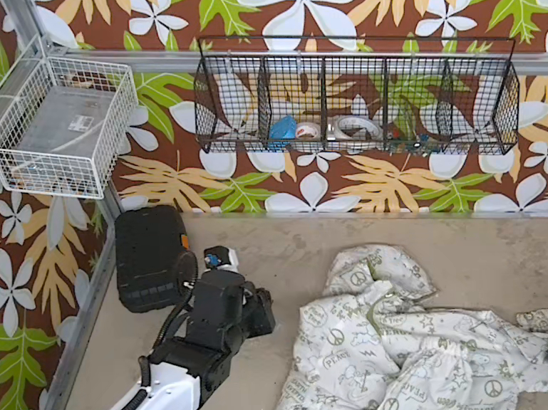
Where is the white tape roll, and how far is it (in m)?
(373, 129), 0.992 m
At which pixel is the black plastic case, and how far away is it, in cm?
(153, 263), 106.5 cm
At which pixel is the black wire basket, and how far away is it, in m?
(327, 92), 0.991 m
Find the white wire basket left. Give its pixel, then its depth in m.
(56, 121), 0.877 m
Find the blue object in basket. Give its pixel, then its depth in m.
(283, 127), 0.945 m
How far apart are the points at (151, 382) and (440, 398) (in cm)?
47.9
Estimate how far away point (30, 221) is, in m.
0.933
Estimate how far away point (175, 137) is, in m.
1.103
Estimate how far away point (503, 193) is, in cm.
122.5
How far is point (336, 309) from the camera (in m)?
0.891
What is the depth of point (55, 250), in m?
1.025
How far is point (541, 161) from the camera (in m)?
1.160
